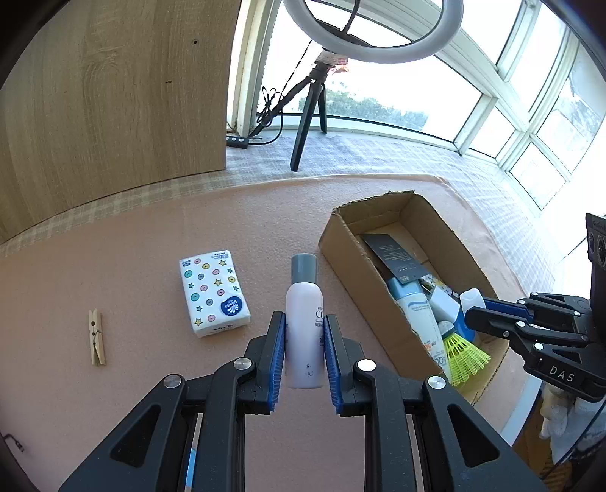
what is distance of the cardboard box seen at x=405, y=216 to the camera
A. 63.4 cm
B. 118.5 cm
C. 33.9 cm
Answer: C
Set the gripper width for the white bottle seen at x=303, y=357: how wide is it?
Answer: 1.8 cm
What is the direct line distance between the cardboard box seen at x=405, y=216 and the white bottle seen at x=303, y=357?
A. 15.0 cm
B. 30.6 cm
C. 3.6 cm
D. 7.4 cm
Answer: B
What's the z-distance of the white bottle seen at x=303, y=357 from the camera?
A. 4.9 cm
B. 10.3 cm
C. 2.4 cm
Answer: B
